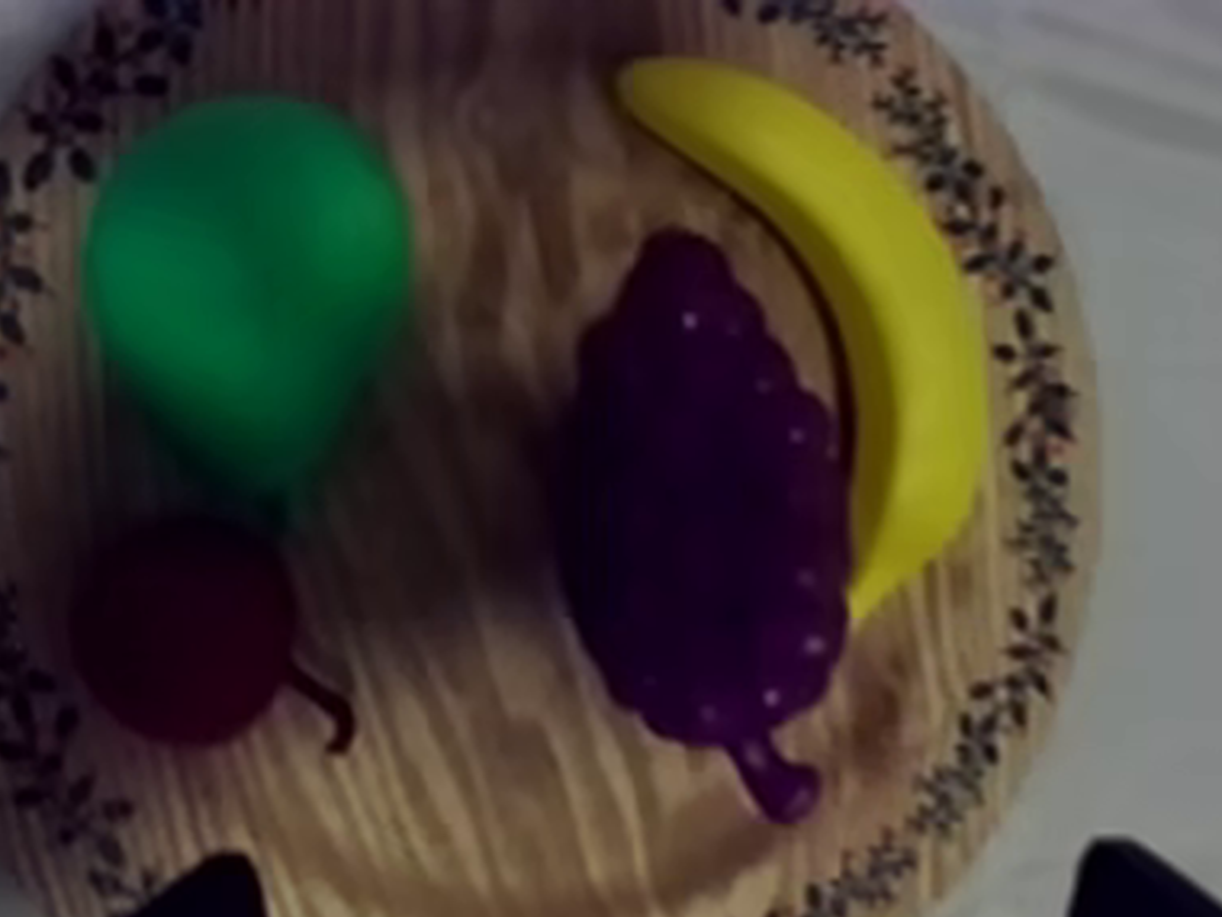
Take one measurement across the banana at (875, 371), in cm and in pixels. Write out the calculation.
Physical span ≈ 12.4 cm
Edges: (742, 72), (951, 543)
Span in pixels = √((951 − 742)² + (543 − 72)²) = 515 px
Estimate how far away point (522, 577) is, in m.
0.29
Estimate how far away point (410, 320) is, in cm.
26.9
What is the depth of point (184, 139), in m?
0.20
